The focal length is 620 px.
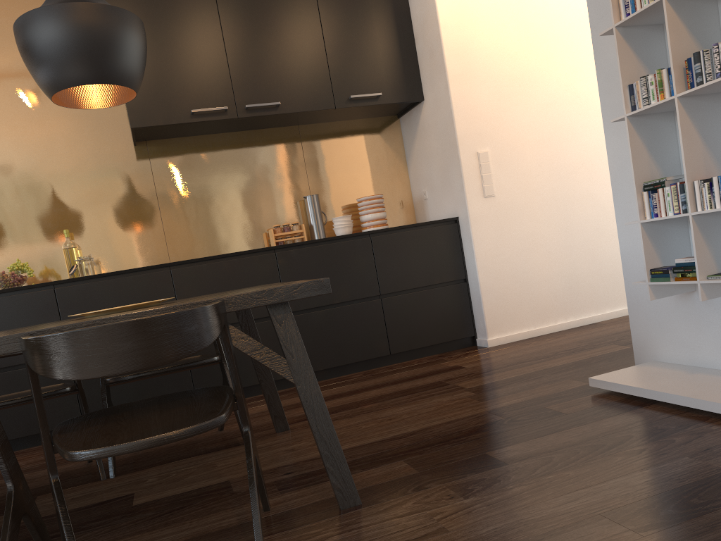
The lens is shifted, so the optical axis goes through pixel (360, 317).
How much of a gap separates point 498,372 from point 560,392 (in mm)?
628

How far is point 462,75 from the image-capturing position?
401cm

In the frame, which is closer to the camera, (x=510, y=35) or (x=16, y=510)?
(x=16, y=510)

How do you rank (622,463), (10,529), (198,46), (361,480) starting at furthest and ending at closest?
(198,46), (361,480), (622,463), (10,529)

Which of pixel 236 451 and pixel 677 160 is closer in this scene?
pixel 677 160

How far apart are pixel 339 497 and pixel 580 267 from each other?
309cm

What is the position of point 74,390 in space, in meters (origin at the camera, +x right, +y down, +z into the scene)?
(-1.22, 0.31, 2.65)

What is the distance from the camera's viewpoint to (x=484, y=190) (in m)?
4.08

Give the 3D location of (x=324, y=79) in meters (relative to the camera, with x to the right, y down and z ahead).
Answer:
(-0.24, -1.57, 4.11)

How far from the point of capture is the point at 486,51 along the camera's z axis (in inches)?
160

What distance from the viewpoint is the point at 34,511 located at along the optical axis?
1.67 m

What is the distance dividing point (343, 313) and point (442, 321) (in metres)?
0.70

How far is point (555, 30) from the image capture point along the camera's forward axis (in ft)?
13.8

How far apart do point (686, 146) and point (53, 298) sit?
3.15 m

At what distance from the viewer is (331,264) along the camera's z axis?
394 centimetres

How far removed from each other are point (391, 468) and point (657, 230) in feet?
4.46

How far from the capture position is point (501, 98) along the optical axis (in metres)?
4.10

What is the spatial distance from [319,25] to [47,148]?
6.39ft

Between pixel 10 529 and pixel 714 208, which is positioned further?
pixel 714 208

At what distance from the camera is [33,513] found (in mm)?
1658

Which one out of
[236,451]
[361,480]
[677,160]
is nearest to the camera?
[361,480]

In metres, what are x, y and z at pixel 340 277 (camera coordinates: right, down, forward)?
(-0.13, -0.25, 3.96)

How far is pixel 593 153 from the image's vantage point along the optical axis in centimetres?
434
